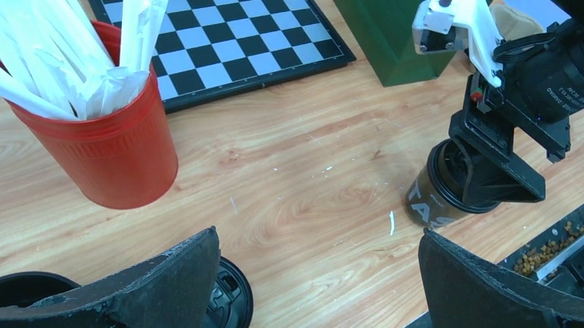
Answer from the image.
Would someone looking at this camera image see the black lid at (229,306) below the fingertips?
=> Yes
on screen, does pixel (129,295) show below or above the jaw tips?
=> Below
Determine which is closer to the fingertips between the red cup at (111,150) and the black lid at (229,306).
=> The black lid
